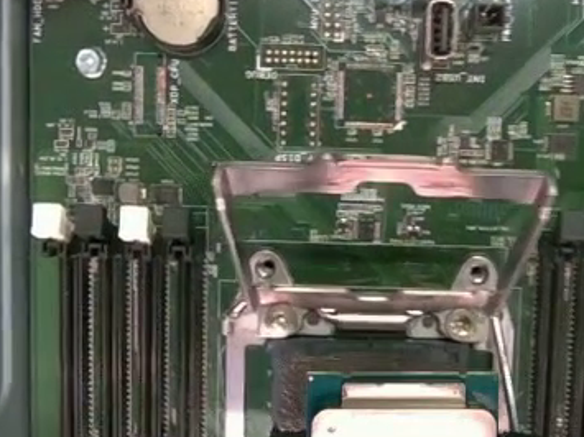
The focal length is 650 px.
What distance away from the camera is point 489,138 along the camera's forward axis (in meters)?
0.167

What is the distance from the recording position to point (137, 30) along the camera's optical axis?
0.570ft

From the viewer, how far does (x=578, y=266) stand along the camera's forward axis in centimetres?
16.4

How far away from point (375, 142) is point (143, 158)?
0.201 feet

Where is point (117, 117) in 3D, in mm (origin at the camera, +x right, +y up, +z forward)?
(-45, 27, 176)

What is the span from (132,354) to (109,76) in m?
0.073

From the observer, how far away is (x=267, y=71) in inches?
6.75

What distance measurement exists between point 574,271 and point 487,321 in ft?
0.087

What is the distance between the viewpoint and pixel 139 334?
17.8 centimetres

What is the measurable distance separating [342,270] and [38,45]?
0.099 meters

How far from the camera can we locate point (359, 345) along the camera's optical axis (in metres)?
0.164

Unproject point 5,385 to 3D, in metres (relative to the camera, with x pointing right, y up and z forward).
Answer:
(-0.073, -0.043, 0.177)

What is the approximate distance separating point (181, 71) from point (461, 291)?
3.68 inches

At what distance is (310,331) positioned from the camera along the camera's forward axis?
17.2 cm

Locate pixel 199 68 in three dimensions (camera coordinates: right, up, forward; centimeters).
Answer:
(-2.4, 3.9, 17.3)

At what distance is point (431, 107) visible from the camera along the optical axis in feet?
0.552

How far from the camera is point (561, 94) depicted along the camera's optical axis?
16.4 centimetres

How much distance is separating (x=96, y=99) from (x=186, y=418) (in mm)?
88
